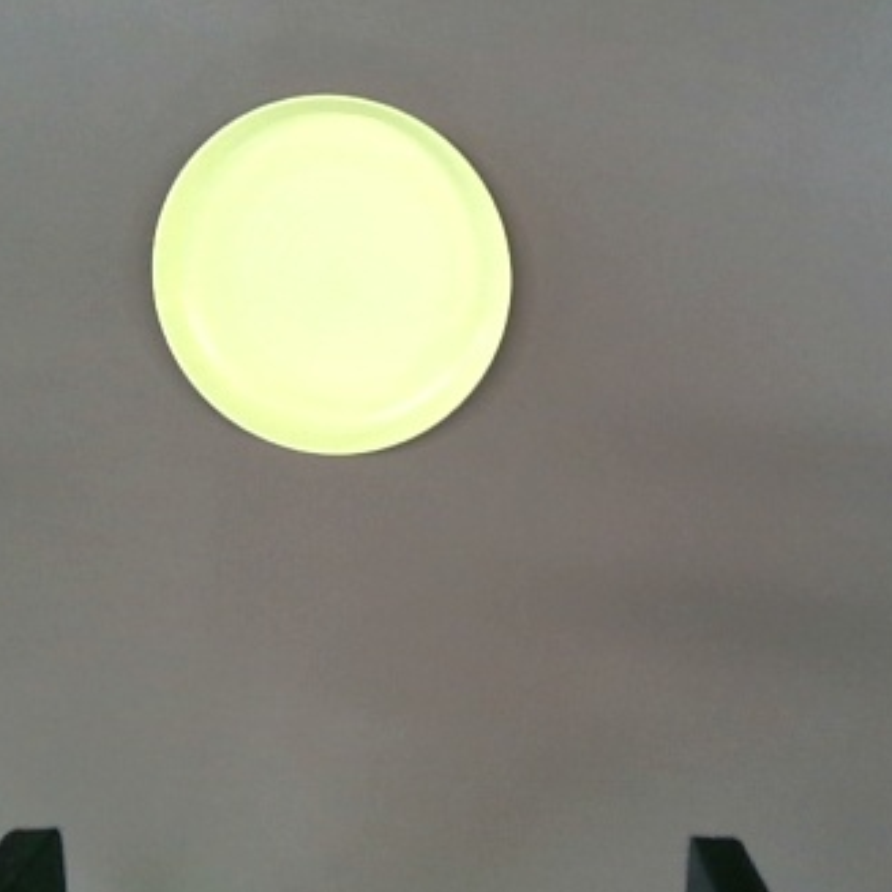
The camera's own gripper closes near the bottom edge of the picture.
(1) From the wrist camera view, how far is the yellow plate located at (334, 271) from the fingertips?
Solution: 43.5 cm.
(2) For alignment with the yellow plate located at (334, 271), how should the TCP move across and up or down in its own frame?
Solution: Left: 5.0 cm, then up: 12.3 cm.
